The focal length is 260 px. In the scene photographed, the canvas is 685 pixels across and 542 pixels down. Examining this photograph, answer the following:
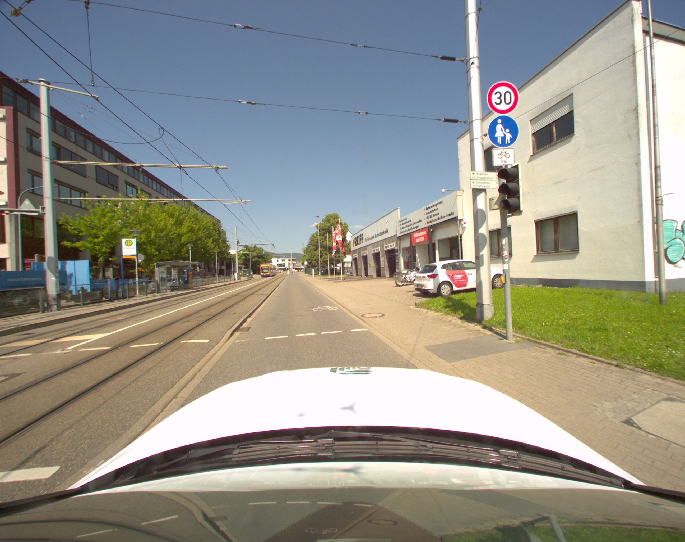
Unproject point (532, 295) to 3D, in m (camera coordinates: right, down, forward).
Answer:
(5.43, 0.76, 7.52)

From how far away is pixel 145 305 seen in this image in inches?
510

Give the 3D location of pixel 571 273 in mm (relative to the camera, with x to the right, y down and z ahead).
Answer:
(8414, 163, 9630)

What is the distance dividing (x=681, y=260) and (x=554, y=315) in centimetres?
686

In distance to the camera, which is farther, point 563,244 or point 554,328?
point 563,244

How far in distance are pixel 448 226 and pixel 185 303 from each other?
52.3 feet

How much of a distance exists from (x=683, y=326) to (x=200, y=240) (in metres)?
43.5

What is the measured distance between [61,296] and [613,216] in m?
21.2

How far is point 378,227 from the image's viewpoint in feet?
98.5

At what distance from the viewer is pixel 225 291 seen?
66.7 feet

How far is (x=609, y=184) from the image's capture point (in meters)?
8.37

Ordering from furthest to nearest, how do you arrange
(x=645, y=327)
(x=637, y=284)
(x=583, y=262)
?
(x=583, y=262)
(x=637, y=284)
(x=645, y=327)

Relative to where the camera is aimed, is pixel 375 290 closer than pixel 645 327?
No

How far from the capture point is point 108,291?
1642 centimetres

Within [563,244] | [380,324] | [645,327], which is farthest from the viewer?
[563,244]

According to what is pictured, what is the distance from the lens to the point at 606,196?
8.47m

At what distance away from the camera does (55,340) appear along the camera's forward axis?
6153 mm

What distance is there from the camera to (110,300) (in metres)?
14.2

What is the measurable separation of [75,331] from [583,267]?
1643 cm

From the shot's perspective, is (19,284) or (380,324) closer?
(380,324)

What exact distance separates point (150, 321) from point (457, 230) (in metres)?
16.1

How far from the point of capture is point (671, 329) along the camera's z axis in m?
4.13

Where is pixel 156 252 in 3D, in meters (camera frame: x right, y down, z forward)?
(-19.75, -1.76, 26.47)
